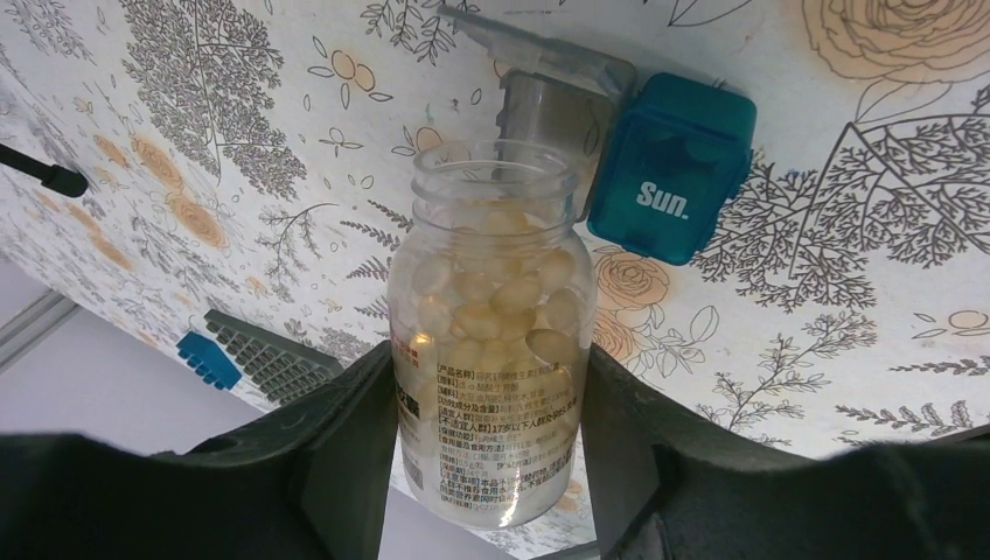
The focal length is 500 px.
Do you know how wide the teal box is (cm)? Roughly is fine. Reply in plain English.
My estimate is 3 cm.
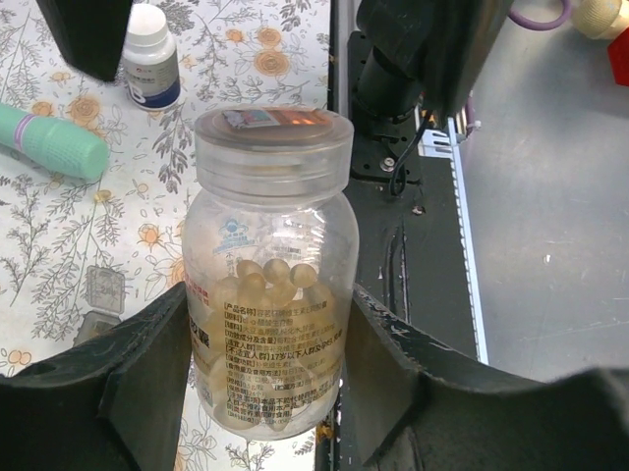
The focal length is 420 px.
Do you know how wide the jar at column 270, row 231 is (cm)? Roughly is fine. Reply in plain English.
My estimate is 4 cm.
